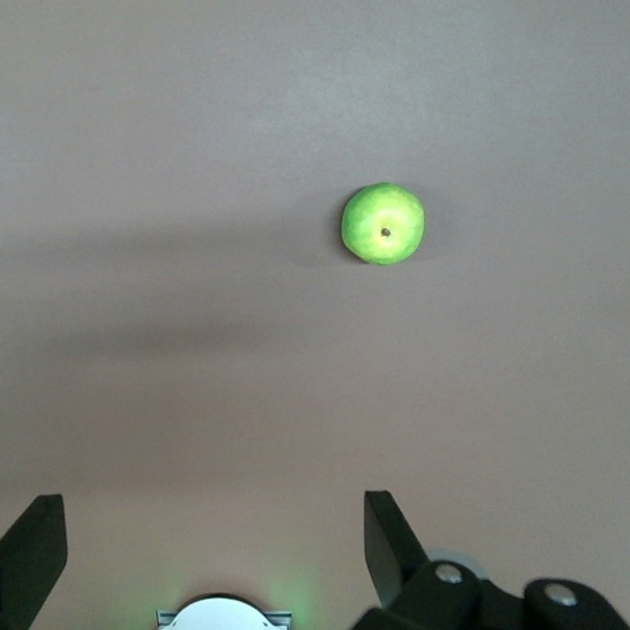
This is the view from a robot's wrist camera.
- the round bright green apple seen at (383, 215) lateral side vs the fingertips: Right
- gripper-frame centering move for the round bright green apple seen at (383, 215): 5.5 in to the right; 4.6 in up
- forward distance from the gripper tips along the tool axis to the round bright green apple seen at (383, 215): 12.7 in
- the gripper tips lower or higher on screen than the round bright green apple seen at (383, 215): Lower
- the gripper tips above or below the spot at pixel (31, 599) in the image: Above
